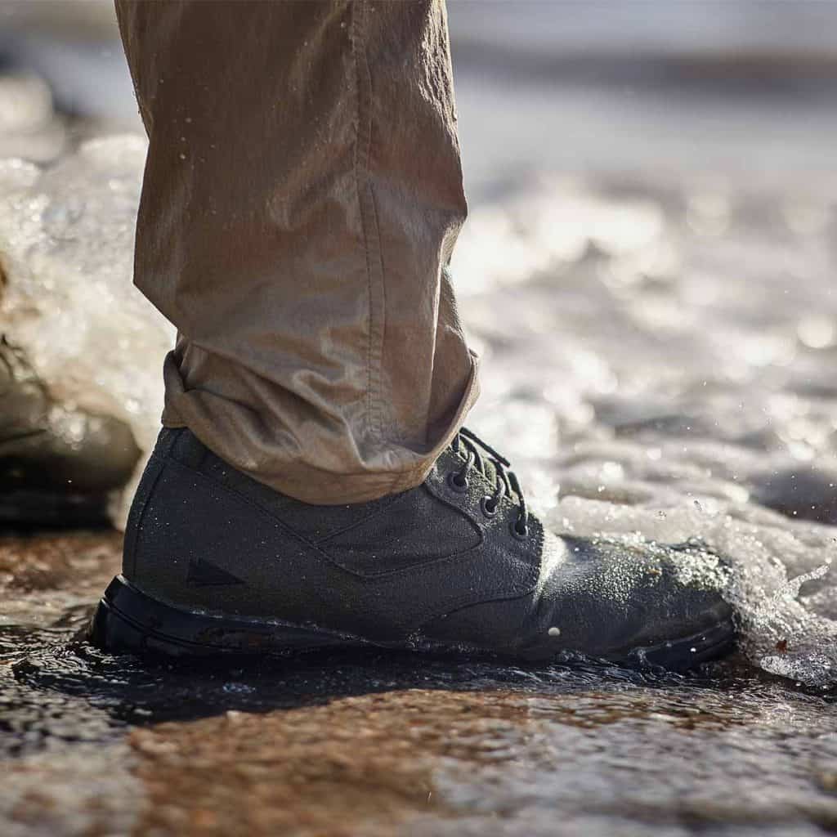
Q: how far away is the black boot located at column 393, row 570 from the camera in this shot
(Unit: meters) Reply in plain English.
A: The depth is 0.832 m.
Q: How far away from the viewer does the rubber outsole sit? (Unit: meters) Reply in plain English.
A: I'd say 0.825 m.
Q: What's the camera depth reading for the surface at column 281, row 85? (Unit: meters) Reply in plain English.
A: Around 0.757 m.
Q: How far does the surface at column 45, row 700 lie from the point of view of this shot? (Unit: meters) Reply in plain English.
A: Roughly 0.771 m from the viewpoint.
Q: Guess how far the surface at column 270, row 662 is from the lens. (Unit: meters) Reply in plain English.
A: About 0.824 m.
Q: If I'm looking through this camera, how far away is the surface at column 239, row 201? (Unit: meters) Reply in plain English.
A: It's 0.767 m away.
